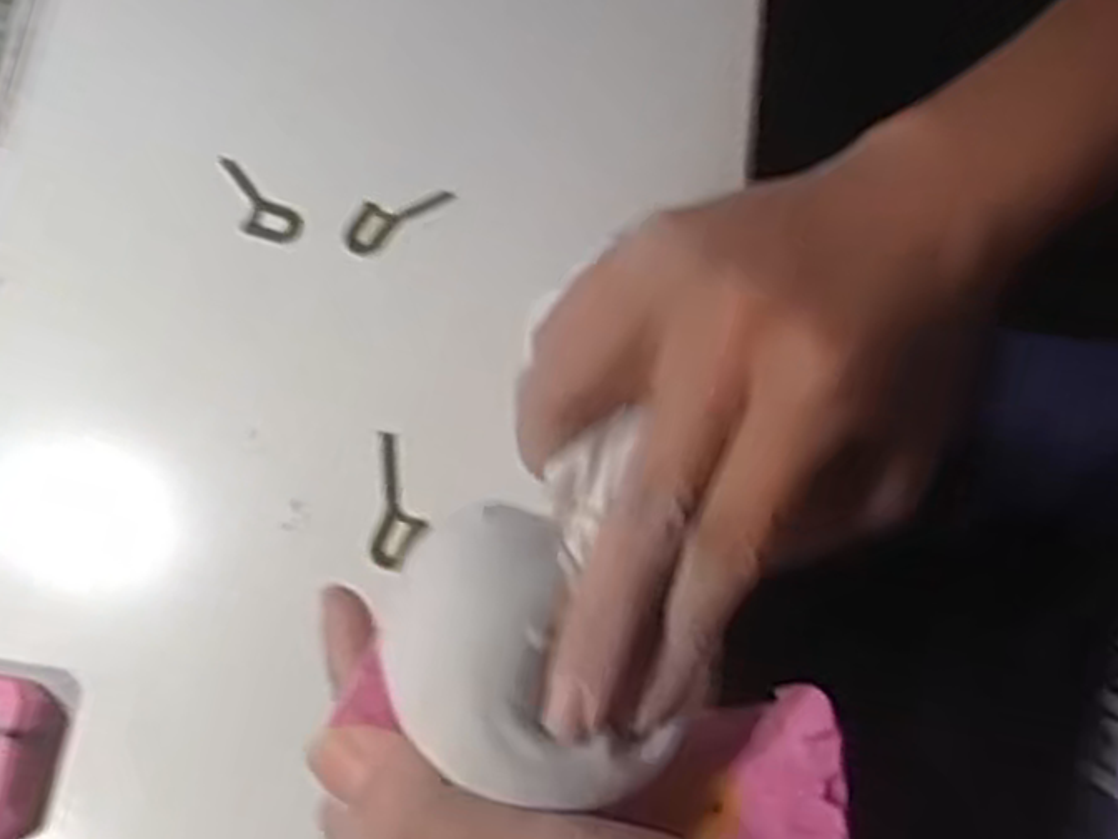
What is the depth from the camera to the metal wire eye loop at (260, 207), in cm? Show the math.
Edges: (216, 162), (303, 232)
Actual size across the line of sight ≈ 3.7 cm
Size in the image = √((303 − 216)² + (232 − 162)²) = 112 px
Focal length ≈ 1250 px
Depth = focal length × actual size / size in the image = 1250 × 3.7 / 112 = 41.3 cm
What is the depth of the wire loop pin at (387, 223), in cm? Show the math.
Edges: (354, 254), (448, 190)
Actual size across the line of sight ≈ 3.7 cm
Size in the image = √((448 − 354)² + (254 − 190)²) = 114 px
Depth = focal length × actual size / size in the image = 1250 × 3.7 / 114 = 40.6 cm
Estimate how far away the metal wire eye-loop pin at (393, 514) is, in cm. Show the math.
Edges: (397, 435), (385, 571)
Actual size across the line of sight ≈ 4.1 cm
Size in the image = √((397 − 385)² + (571 − 435)²) = 137 px
Depth = focal length × actual size / size in the image = 1250 × 4.1 / 137 = 37.4 cm
